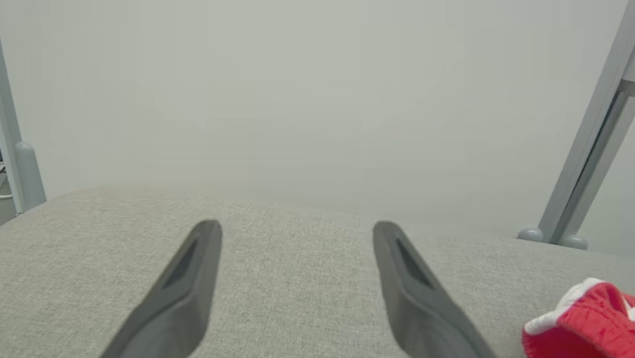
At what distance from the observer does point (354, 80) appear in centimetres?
63.0

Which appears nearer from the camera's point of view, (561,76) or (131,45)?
(561,76)

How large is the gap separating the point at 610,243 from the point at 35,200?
114.5 cm

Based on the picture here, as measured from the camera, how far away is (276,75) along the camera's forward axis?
649mm

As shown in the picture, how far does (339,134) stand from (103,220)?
1.331 ft

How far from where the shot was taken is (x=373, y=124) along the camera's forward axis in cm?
65.0

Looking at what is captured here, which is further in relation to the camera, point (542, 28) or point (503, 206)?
point (503, 206)

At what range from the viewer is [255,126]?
691 mm

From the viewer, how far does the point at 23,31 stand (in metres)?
0.702

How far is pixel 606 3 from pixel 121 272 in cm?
64.8

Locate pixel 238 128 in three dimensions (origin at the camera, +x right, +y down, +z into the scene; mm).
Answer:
(-137, -87, 699)

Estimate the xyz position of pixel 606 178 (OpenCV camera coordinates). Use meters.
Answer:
(0.449, -0.001, 0.620)

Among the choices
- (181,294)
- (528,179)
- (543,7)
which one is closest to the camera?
(181,294)

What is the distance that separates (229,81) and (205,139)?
0.117 metres

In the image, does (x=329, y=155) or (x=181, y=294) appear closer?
(x=181, y=294)

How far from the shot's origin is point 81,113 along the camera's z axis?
0.747m

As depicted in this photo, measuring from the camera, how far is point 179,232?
1.110 ft

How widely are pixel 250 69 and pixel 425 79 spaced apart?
0.275 m

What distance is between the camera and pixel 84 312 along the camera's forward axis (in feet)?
0.784

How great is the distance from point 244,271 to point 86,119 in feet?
2.054

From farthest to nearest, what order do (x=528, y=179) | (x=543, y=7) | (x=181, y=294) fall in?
(x=528, y=179), (x=543, y=7), (x=181, y=294)

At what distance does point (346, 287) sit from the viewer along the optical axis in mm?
284

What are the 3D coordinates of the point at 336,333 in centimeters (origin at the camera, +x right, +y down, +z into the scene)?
(1.2, 9.4, 24.0)
